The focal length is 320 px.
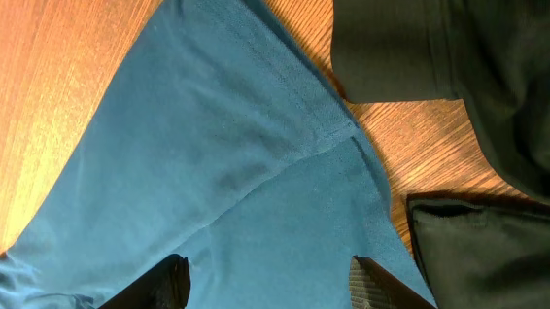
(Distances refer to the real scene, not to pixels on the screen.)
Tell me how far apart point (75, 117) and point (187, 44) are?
0.183m

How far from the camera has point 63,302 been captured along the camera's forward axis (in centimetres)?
49.9

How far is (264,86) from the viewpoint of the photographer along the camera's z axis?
9.41 inches

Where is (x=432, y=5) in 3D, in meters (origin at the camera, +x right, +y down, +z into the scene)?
(0.086, -0.081, 0.172)

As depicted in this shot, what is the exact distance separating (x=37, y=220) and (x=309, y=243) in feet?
1.383

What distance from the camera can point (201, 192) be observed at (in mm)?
298

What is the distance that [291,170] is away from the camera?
0.252 meters

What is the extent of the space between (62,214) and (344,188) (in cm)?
38.8

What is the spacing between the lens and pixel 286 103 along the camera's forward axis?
23.6 cm

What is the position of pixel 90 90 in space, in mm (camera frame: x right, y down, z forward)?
(-192, -66, 323)

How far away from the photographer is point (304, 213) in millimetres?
259

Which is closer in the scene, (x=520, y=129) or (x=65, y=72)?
(x=520, y=129)

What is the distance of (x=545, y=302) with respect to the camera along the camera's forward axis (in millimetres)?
202

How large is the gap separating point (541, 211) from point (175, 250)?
315mm

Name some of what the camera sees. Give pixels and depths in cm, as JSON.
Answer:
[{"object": "dark garment", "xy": [466, 68], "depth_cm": 16.7}]

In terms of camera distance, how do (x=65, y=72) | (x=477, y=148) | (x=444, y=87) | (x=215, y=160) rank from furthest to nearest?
(x=65, y=72)
(x=215, y=160)
(x=477, y=148)
(x=444, y=87)

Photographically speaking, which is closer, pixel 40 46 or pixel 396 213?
pixel 396 213

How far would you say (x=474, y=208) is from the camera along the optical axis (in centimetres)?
20.2
